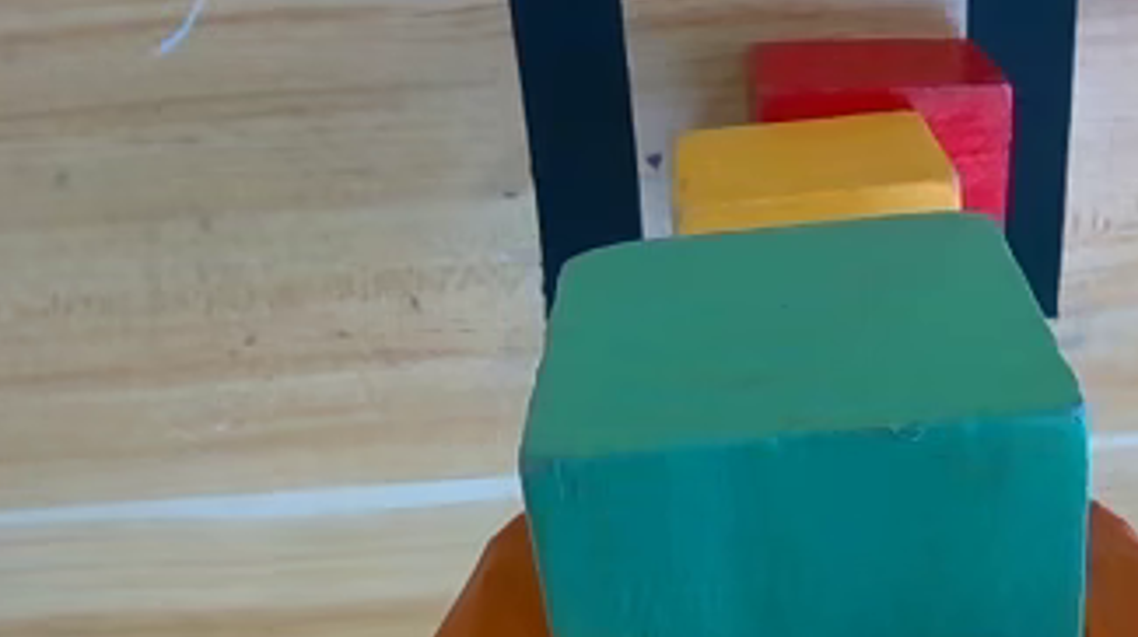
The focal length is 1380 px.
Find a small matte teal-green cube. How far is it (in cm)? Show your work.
Pixel: (803, 460)
Opposite edges: (537, 559), (1087, 508)
Size in pixels = √((1087 − 537)² + (559 − 508)²) = 552 px
Physical size ≈ 4.3 cm
Distance from the camera = focal length × physical size ÷ size in pixels = 1380 × 4.3 ÷ 552 = 10.8 cm
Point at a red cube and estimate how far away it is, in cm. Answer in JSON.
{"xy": [810, 75], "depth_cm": 22.6}
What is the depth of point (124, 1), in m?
0.24
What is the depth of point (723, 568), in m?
0.11
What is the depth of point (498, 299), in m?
0.27
